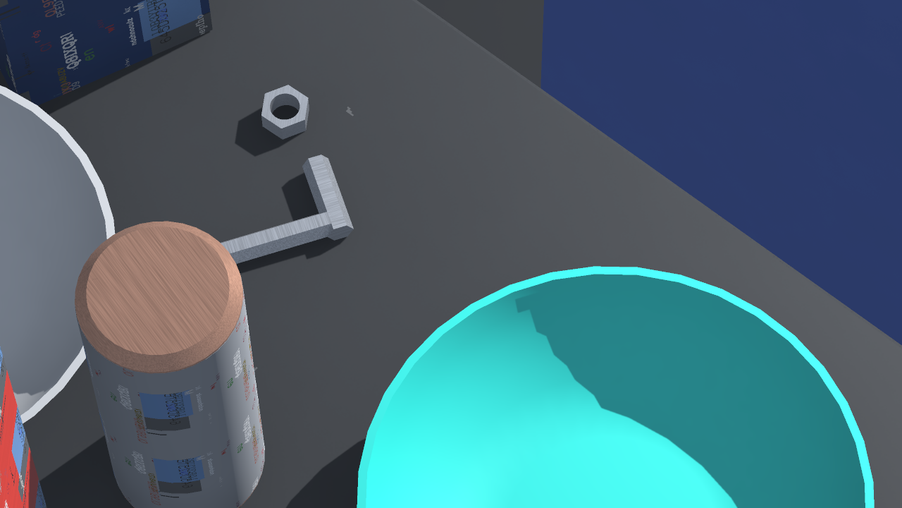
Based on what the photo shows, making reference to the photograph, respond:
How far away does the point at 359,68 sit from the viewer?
4.069 ft

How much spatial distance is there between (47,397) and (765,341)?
247 millimetres

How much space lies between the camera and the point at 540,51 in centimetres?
225.7

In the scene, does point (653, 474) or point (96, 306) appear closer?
point (96, 306)

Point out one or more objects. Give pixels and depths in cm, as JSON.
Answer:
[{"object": "hex key", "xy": [302, 228], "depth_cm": 120.0}, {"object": "nut", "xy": [282, 99], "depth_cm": 123.0}]

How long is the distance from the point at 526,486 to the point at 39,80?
9.25 inches

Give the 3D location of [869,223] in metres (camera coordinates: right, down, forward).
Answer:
(0.223, -0.016, 1.785)

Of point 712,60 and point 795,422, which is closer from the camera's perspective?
point 795,422

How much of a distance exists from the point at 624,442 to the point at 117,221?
20.2 centimetres

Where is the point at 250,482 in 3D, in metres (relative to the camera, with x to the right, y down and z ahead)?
(-0.069, 0.078, 1.150)

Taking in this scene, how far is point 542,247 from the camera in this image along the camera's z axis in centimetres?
120.6

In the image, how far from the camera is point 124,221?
121.2 centimetres

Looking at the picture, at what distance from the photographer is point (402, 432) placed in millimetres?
1145

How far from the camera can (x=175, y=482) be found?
111.8 cm

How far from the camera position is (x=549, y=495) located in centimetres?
115.8

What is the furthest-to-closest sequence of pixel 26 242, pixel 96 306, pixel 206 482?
pixel 26 242 > pixel 206 482 > pixel 96 306

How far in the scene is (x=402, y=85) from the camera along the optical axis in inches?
48.69

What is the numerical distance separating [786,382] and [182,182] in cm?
23.4
